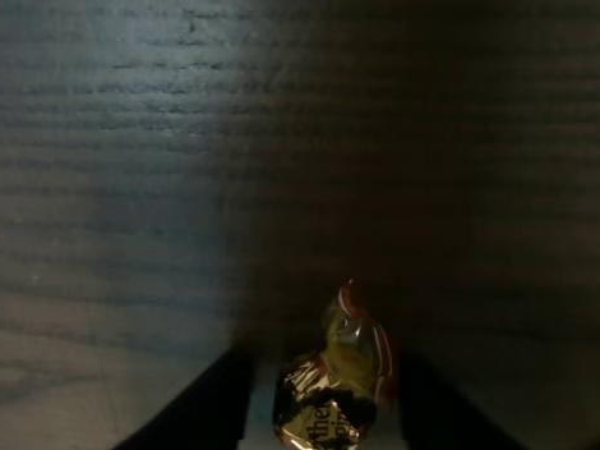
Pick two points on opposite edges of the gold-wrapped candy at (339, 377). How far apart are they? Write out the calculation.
True span ≈ 1.6 cm
Edge pixels: (304, 355), (378, 402)
Span in the image = √((378 − 304)² + (402 − 355)²) = 88 px
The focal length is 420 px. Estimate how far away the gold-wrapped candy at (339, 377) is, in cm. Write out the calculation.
Distance from the camera = focal length × true span / span in the image = 420 × 1.6 / 88 = 7.6 cm
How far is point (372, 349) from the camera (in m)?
0.08
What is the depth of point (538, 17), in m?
0.07
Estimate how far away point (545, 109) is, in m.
0.07
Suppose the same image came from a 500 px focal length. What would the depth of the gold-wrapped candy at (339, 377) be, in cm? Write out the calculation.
Distance from the camera = focal length × true span / span in the image = 500 × 1.6 / 88 = 9.1 cm
